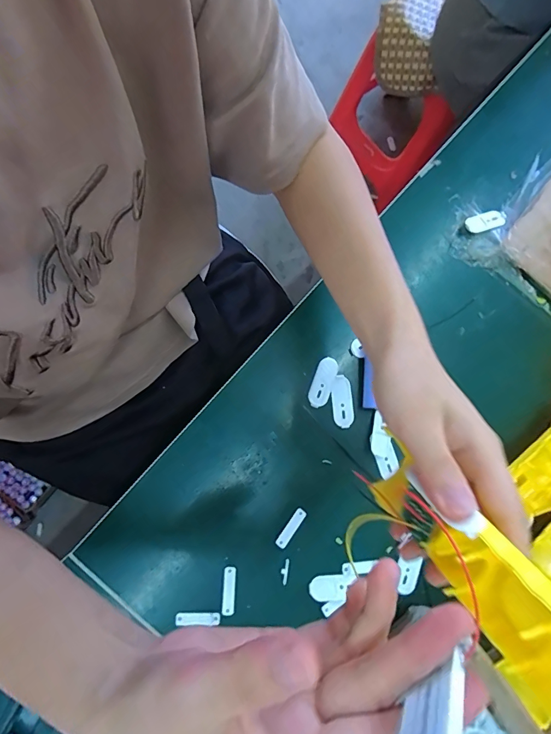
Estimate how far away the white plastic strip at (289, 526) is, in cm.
37.7
